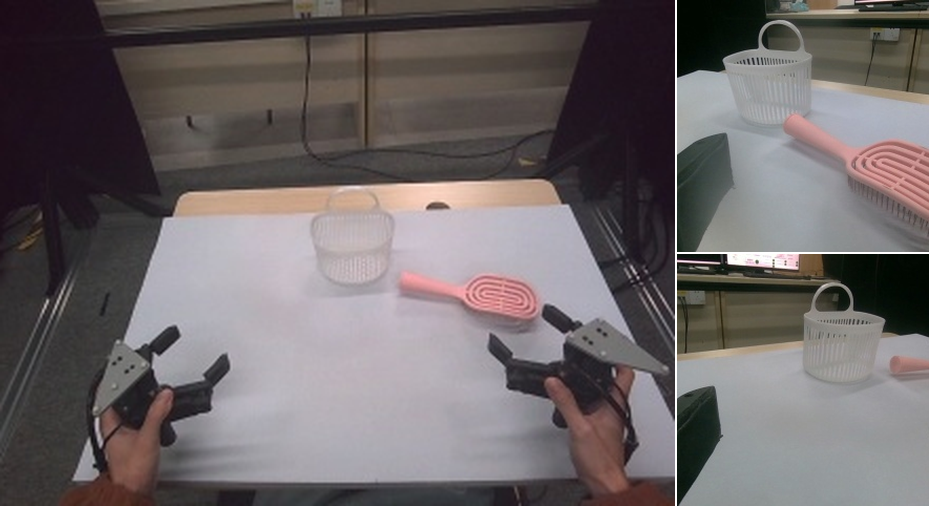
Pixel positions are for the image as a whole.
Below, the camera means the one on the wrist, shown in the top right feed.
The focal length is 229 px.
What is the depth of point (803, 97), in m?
0.347
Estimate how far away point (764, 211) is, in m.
0.210
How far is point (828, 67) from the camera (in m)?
1.652
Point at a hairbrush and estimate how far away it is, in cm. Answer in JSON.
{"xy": [889, 170], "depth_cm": 20.4}
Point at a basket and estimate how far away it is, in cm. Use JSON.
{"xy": [769, 87], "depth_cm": 31.4}
